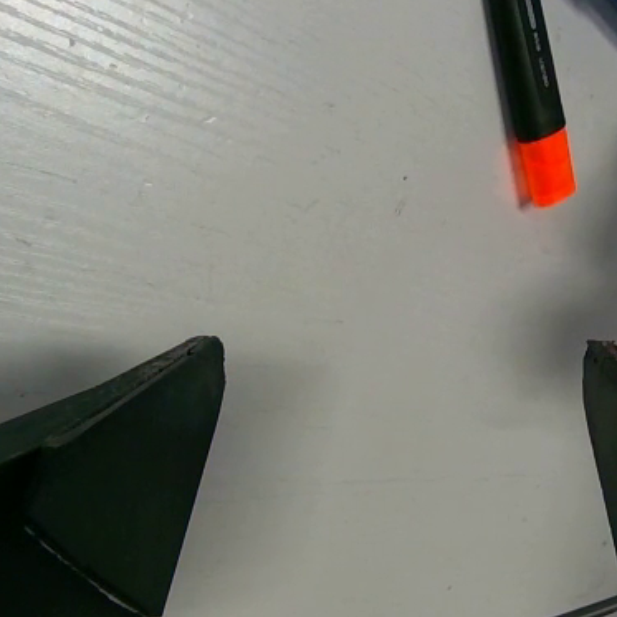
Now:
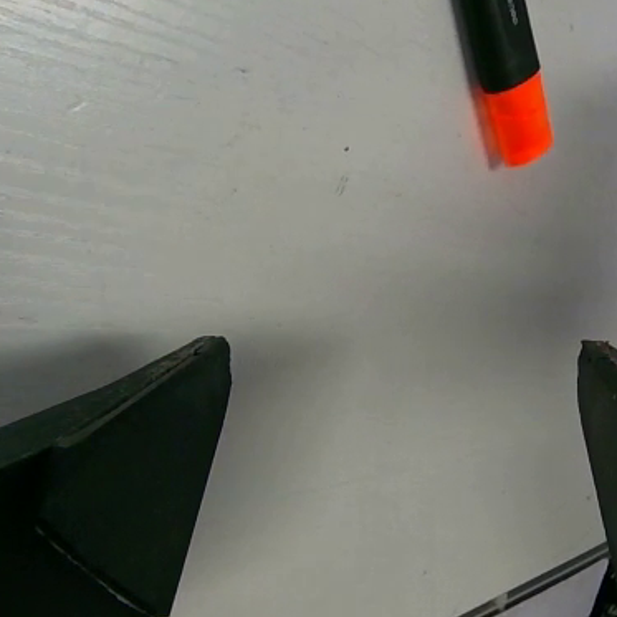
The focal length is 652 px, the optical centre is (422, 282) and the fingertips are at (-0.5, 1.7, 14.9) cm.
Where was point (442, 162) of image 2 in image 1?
[480, 199]
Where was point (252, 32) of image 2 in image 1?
[339, 75]
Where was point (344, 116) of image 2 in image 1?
[405, 150]
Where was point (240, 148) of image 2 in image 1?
[324, 166]
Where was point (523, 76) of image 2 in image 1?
[551, 130]
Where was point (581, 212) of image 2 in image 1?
[598, 258]
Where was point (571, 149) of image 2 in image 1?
[591, 200]
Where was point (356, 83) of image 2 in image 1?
[415, 125]
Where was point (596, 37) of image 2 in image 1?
[612, 105]
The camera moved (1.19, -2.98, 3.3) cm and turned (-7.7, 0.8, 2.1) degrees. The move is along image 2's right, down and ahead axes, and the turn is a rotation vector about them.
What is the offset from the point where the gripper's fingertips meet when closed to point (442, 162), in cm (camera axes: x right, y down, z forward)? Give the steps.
In image 1: (480, 199)
Lens distortion: small
Without the rotation = (480, 199) rotated by (7.7, -0.8, -2.1) degrees = (467, 106)
Parallax in y = 106 - 162 = -56 px
Pixels from centre = 106 - 282 = -176 px
Depth = (focal length · move down - pixels from centre · move ahead) / parallax = (652 · (-2.98) - (-176) · 3.3) / (-56) = (-1942.96 - (-580.8)) / (-56) = -1362.16 / (-56) = 24.3 cm
Right of the camera = (x - centre x) · depth / focal length = (442 - 422) · 24.3 / 652 = 0.7 cm
Down from the camera = (y - centre y) · depth / focal length = (162 - 282) · 24.3 / 652 = -4.5 cm
From the fingertips = (right, down, depth) - fingertips = (0.7, -4.5, 24.3) - (-0.5, 1.7, 14.9) = (1.2, -6.2, 9.4) cm
Between the fingers? no
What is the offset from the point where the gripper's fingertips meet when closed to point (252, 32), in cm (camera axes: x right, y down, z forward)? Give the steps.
In image 1: (339, 75)
Lens distortion: small
Without the rotation = (339, 75) rotated by (7.7, -0.8, -2.1) degrees = (315, -23)
Parallax in x = 315 - 252 = 63 px
Pixels from centre = 315 - 422 = -107 px
Depth = (focal length · move right - pixels from centre · move ahead) / parallax = (652 · 1.19 - (-107) · 3.3) / 63 = (775.88 - (-353.1)) / 63 = 1128.98 / 63 = 17.9 cm
Right of the camera = (x - centre x) · depth / focal length = (252 - 422) · 17.9 / 652 = -4.7 cm
Down from the camera = (y - centre y) · depth / focal length = (32 - 282) · 17.9 / 652 = -6.9 cm
From the fingertips = (right, down, depth) - fingertips = (-4.7, -6.9, 17.9) - (-0.5, 1.7, 14.9) = (-4.2, -8.6, 3.0) cm
Between the fingers? no
